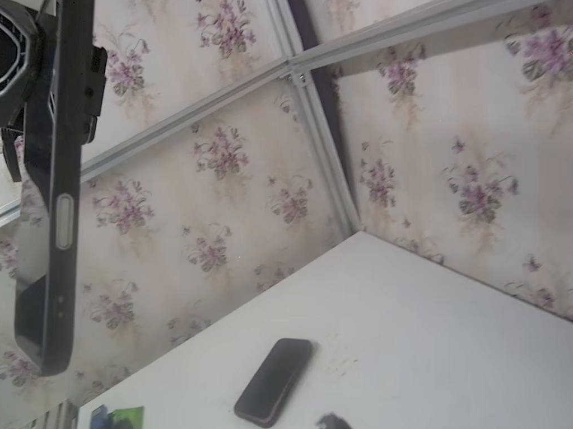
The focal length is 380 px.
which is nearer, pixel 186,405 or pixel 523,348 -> pixel 523,348
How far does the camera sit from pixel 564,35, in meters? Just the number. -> 0.458
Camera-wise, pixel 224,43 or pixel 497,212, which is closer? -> pixel 497,212
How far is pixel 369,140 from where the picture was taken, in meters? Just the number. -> 0.810
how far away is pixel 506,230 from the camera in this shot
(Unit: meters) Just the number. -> 0.609
